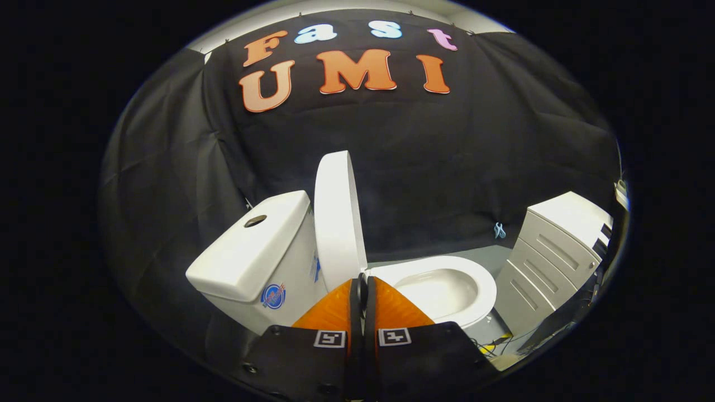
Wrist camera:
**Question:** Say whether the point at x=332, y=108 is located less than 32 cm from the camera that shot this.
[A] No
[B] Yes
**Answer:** [A]

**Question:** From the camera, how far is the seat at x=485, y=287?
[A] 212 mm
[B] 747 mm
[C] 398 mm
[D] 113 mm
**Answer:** [C]

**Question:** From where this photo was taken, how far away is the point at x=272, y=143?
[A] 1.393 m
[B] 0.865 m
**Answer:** [B]

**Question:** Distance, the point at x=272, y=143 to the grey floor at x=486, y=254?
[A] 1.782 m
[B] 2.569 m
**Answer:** [A]

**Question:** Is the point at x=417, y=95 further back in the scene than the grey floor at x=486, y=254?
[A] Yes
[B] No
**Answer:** [B]

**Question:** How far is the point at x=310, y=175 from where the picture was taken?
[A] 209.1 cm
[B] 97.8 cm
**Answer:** [B]

